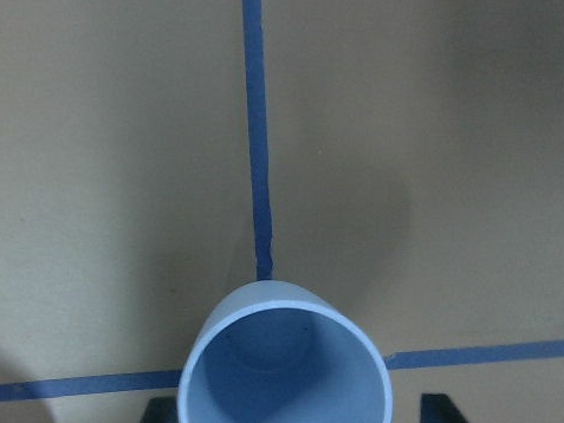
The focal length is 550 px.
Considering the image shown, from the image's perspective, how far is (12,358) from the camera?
30.1 cm

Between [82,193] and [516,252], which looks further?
[516,252]

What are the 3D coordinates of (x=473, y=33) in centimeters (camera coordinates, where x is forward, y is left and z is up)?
(31.6, -10.7, 10.0)

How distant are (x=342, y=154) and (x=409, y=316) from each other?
0.102 meters

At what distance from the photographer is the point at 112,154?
301 mm

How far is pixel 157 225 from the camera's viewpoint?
12.03 inches

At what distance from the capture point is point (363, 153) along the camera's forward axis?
0.314 meters

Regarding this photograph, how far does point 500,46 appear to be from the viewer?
31.8 centimetres

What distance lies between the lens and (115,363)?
0.307 meters

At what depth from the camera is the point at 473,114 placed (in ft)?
1.047

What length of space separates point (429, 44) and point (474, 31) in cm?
2.7

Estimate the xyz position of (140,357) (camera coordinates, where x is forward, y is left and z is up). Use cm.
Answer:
(30.8, 8.1, -8.4)

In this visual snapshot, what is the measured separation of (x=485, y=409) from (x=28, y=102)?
0.316 m

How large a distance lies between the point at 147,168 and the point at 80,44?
76 millimetres

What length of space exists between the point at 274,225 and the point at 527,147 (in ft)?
0.499

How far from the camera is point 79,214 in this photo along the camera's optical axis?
30.1cm

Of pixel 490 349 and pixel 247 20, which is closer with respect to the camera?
pixel 247 20

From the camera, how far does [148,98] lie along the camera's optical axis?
0.987ft

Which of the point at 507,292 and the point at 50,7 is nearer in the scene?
the point at 50,7

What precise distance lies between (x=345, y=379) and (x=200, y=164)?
138 millimetres

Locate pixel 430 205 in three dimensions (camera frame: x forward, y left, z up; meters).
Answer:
(0.320, -0.085, 0.004)
